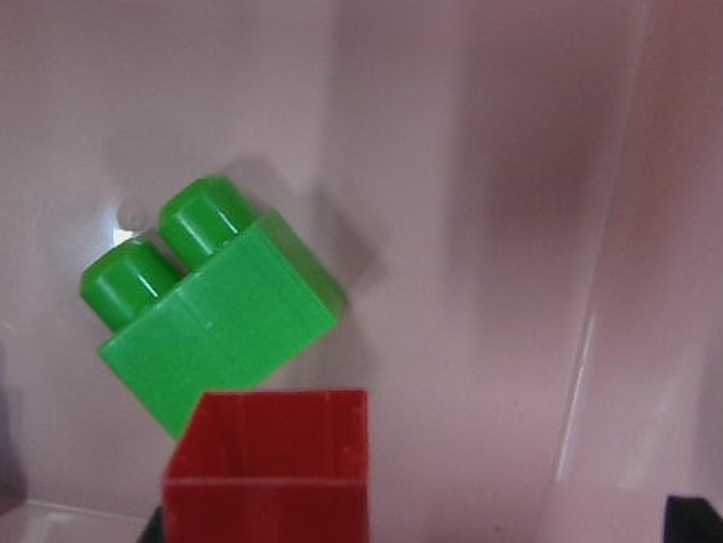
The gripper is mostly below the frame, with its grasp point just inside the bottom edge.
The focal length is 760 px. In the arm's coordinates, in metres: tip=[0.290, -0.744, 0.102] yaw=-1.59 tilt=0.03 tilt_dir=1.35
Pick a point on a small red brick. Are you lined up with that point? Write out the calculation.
Small red brick: pixel (269, 524)
Where the gripper would land: (416, 382)
Gap right in the image ≈ -0.026 m
Gap up in the image ≈ 0.016 m (measured in the arm's xy plane; from this camera angle, the point appears below the landing spot)
Image right, in the arm's axes = (cos(yaw), sin(yaw)) = (cos(-1.59), sin(-1.59)) = (-0.019, -1.000)
Image up, in the arm's axes = (-sin(yaw), cos(yaw)) = (1.000, -0.019)
Move = gap right × image right + gap up × image up = -0.026 × (-0.019, -1.000) + 0.016 × (1.000, -0.019) = (0.016, 0.026) m
Target = tip + move = (0.290, -0.744) + (0.016, 0.026) = (0.306, -0.718) m
Distance to move = √(0.016² + 0.026²) = 0.031 m
Lined up (within 0.02 m)? 0.031 ≥ 0.02, so no
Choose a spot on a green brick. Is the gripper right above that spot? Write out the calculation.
Green brick: pixel (210, 319)
Where the gripper would land: (416, 382)
Gap right in the image ≈ -0.061 m
Gap up in the image ≈ 0.030 m
Image right, in the arm's axes = (cos(yaw), sin(yaw)) = (cos(-1.59), sin(-1.59)) = (-0.019, -1.000)
Image up, in the arm's axes = (-sin(yaw), cos(yaw)) = (1.000, -0.019)
Move = gap right × image right + gap up × image up = -0.061 × (-0.019, -1.000) + 0.030 × (1.000, -0.019) = (0.031, 0.060) m
Target = tip + move = (0.290, -0.744) + (0.031, 0.060) = (0.321, -0.684) m
Distance to move = √(0.031² + 0.060²) = 0.068 m
Lined up (within 0.02 m)? 0.068 ≥ 0.02, so no
